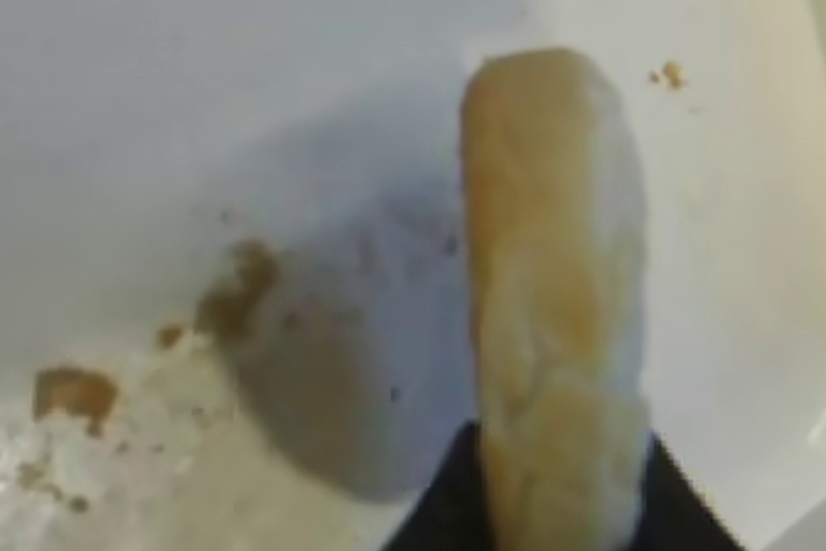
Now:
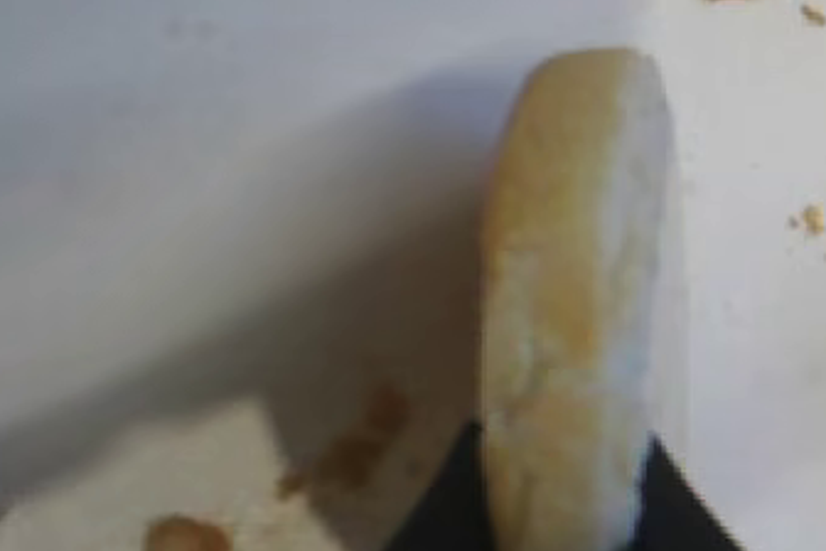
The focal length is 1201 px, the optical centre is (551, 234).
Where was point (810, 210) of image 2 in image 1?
[670, 65]
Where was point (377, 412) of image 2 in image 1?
[247, 267]
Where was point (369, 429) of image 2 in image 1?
[242, 284]
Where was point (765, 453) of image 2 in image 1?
[651, 303]
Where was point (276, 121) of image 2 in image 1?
out of view
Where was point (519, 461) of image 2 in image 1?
moved
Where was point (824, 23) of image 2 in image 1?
out of view
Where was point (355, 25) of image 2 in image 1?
out of view
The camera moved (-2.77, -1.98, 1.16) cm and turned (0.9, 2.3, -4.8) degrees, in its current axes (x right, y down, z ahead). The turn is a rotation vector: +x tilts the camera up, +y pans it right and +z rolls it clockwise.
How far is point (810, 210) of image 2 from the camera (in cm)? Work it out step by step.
Same point in image 1: (670, 65)
Lens distortion: small
With the camera's turn undone = (670, 65) rotated by (-0.9, -2.3, 4.8) degrees = (634, 93)
Shift in x = 634 - 810 = -176 px
Pixels from centre = 634 - 551 = 83 px
Depth = (focal length * move right - pixels from centre * move ahead) / shift = (1201 * (-2.77) - 83 * 1.16) / (-176) = (-3326.77 - 96.28) / (-176) = -3423.05 / (-176) = 19.4 cm
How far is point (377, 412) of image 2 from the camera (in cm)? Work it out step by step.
Same point in image 1: (247, 267)
Lens distortion: small
With the camera's turn undone = (247, 267) rotated by (-0.9, -2.3, 4.8) degrees = (193, 258)
Shift in x = 193 - 377 = -184 px
Pixels from centre = 193 - 551 = -358 px
Depth = (focal length * move right - pixels from centre * move ahead) / shift = (1201 * (-2.77) - (-358) * 1.16) / (-184) = (-3326.77 - (-415.28)) / (-184) = -2911.49 / (-184) = 15.8 cm
